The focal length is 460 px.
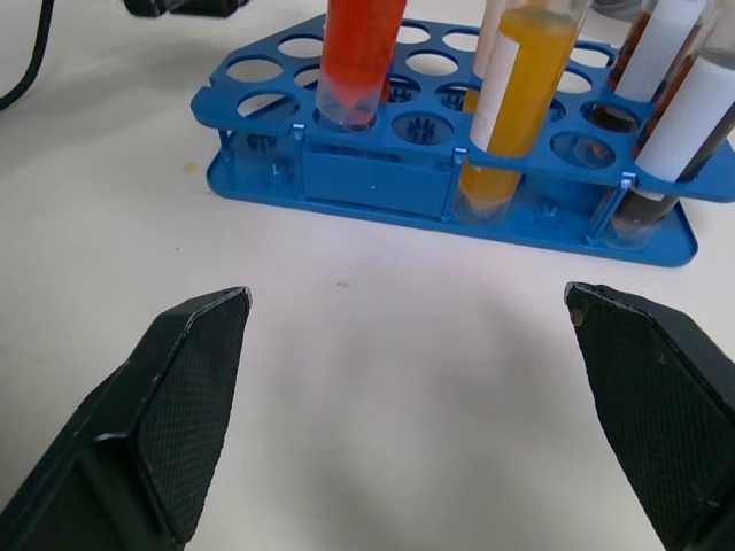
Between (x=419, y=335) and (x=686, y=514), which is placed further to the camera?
(x=419, y=335)

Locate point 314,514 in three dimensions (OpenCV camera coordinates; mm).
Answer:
(-14, 71, 133)

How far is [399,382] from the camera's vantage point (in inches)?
6.45

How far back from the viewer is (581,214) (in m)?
0.225

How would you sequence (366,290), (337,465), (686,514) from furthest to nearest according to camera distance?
(366,290), (337,465), (686,514)

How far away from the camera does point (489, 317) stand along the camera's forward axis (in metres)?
0.187

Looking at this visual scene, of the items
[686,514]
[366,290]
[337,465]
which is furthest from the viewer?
[366,290]

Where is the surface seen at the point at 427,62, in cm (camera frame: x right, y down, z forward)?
(3.9, -12.4, 26.5)

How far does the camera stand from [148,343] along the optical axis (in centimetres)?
7.0

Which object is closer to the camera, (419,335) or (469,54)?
(419,335)

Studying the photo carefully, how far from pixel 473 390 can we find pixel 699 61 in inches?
5.61

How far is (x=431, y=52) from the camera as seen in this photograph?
25.9 cm

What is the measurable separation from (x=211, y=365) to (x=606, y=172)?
18.4 centimetres

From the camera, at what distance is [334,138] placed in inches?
7.93

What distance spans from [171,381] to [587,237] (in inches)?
8.05

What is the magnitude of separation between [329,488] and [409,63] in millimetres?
225

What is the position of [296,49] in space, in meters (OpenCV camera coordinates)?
(-0.038, -0.136, 0.274)

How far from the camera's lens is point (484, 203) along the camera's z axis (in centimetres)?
21.7

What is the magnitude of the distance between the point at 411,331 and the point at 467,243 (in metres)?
0.061

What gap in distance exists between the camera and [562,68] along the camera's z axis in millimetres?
178

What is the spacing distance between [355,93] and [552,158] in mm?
90

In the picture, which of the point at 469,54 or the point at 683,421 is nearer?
the point at 683,421

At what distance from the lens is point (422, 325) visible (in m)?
0.183
